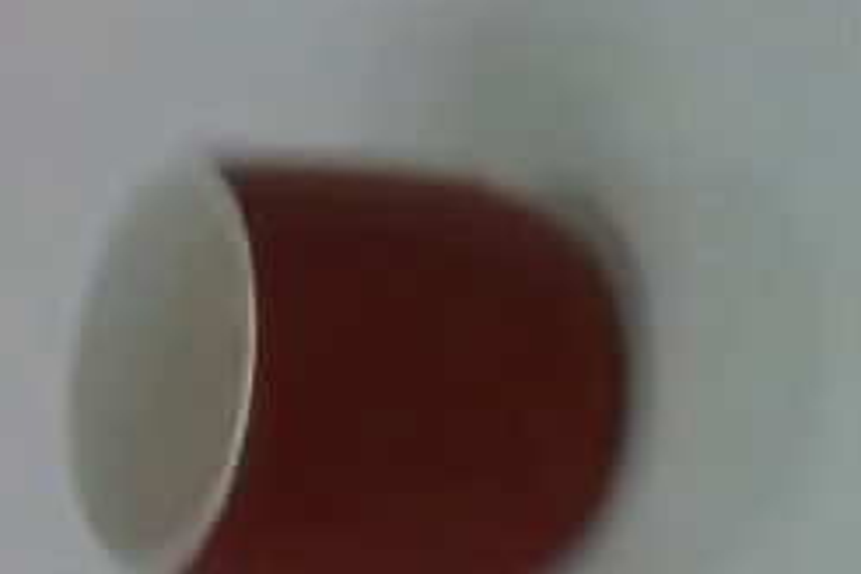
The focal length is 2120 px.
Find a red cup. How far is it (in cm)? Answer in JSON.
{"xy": [351, 379], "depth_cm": 38.8}
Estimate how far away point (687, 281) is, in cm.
42.8
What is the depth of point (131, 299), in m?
0.429
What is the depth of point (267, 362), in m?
0.379
